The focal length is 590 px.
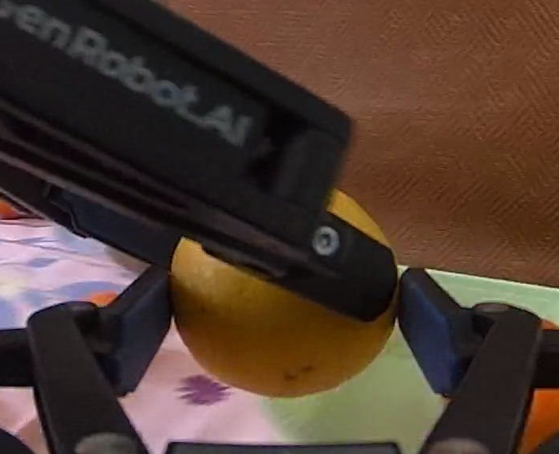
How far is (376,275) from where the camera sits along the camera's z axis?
0.12 metres

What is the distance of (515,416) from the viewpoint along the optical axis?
6.7cm

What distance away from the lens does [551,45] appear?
36.0cm

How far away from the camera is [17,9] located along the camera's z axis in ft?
0.20

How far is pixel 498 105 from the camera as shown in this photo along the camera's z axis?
384 millimetres

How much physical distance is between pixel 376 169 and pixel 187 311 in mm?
320

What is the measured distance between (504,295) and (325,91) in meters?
0.20

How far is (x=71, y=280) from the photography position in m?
0.38

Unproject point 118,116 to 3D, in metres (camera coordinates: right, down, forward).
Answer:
(-0.019, -0.013, 0.067)

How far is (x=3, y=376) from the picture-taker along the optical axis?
0.283 ft

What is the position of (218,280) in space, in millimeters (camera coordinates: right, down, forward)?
(-12, 11, 119)

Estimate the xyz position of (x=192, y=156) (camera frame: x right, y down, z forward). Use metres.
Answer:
(-0.011, -0.009, 0.072)

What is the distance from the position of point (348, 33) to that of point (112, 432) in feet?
1.26

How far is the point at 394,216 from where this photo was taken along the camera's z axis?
1.407ft

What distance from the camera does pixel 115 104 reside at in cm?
6.7

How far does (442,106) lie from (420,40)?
4.9 centimetres

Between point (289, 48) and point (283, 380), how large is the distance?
1.130ft

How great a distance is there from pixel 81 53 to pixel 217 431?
22.3 cm
